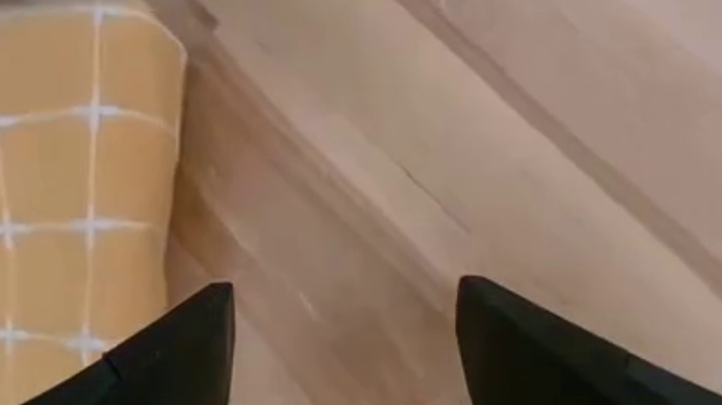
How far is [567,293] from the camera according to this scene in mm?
169

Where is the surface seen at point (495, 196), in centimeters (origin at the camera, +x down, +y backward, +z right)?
(-0.2, -17.6, 3.8)

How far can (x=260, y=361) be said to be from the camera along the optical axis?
0.584ft

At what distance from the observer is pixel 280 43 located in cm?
19.3

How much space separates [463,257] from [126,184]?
0.096 metres

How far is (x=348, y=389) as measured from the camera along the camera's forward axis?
6.82 inches

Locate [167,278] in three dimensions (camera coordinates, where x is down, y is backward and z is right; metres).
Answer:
(0.024, -0.187, -0.062)

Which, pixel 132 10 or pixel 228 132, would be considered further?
pixel 228 132

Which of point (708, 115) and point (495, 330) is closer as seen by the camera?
point (495, 330)

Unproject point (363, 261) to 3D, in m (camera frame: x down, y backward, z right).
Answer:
(0.017, -0.178, 0.000)

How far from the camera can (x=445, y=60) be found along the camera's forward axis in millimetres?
184

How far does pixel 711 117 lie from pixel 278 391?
5.62 inches

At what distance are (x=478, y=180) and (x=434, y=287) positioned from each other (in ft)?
0.110

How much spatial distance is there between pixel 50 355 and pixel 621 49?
18.8 centimetres

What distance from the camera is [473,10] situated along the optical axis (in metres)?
0.185

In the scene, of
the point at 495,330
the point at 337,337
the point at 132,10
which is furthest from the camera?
the point at 337,337

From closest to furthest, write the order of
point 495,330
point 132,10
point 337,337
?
point 495,330
point 132,10
point 337,337

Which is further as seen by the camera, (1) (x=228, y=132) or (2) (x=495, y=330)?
(1) (x=228, y=132)

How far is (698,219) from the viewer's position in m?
0.168

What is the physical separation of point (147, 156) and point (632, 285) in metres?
0.135

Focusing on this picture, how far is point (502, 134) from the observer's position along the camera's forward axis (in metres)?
0.178

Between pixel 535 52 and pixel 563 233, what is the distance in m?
0.053

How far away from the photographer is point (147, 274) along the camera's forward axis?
0.539 ft
